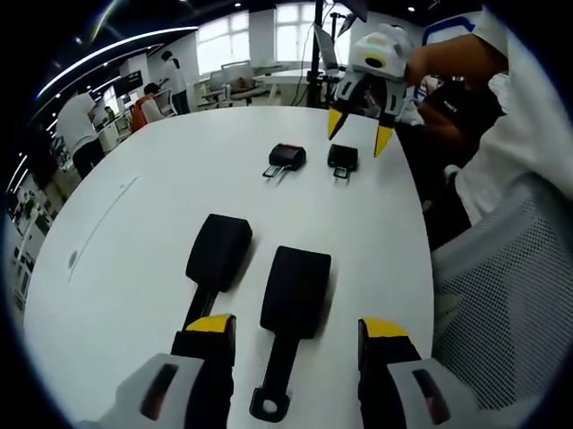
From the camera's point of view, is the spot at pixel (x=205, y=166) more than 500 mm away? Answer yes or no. No.
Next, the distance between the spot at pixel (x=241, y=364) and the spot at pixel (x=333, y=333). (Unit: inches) roughly 3.3 in
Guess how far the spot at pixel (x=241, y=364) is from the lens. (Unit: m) I'd estimate 0.125 m.
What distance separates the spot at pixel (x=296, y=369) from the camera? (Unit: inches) Roughly 4.9 in.
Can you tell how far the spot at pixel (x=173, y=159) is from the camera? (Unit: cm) The depth is 32.9 cm.
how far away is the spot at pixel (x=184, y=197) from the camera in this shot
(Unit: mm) Approximately 248 mm.
